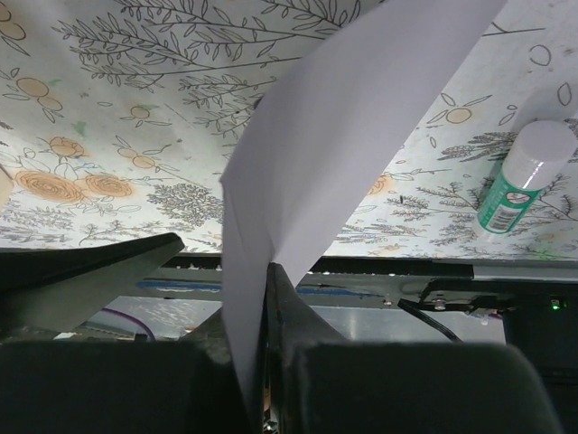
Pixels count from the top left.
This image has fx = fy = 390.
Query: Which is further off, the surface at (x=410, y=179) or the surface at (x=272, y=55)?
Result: the surface at (x=410, y=179)
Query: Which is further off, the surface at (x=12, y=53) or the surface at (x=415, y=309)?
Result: the surface at (x=415, y=309)
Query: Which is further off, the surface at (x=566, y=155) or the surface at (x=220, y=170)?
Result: the surface at (x=220, y=170)
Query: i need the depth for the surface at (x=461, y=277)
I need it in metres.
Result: 0.343 metres
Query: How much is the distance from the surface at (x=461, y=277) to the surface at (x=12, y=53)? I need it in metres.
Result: 0.343 metres
